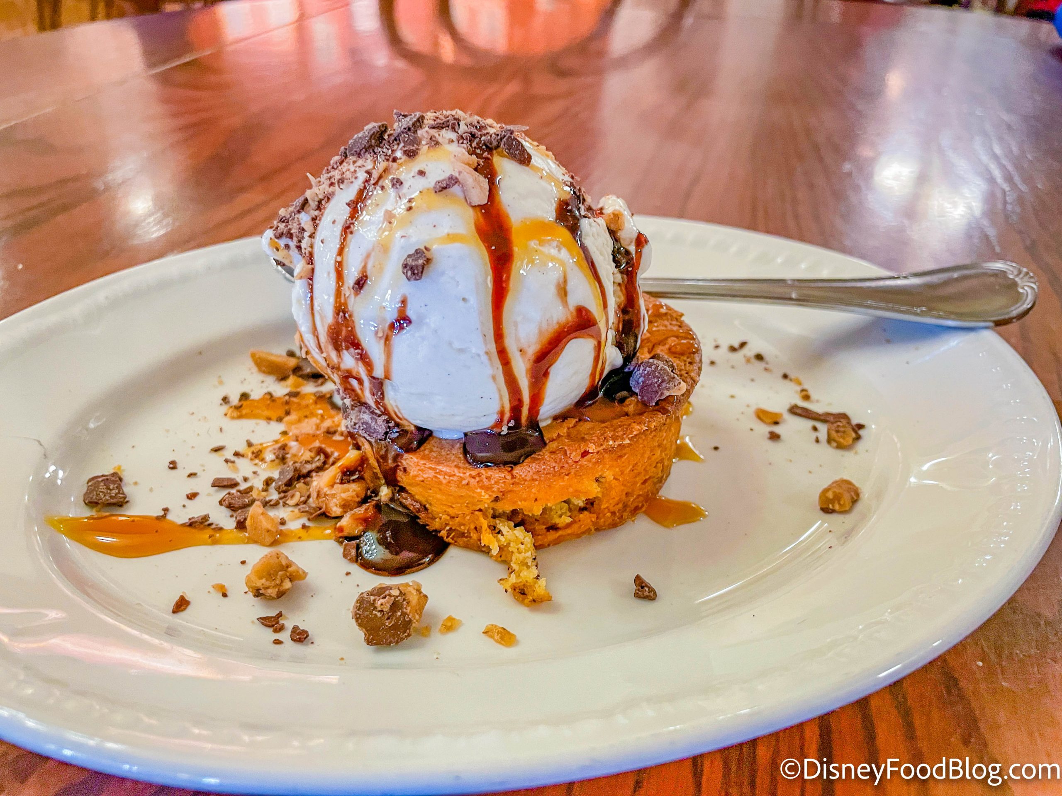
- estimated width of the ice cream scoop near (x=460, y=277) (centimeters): 6.8
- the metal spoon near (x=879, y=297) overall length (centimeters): 17.5
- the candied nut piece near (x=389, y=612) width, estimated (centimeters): 1.2
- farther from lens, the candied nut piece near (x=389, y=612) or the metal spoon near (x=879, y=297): metal spoon
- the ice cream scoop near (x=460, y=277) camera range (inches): 6.3
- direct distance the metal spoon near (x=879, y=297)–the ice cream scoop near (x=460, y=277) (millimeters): 108
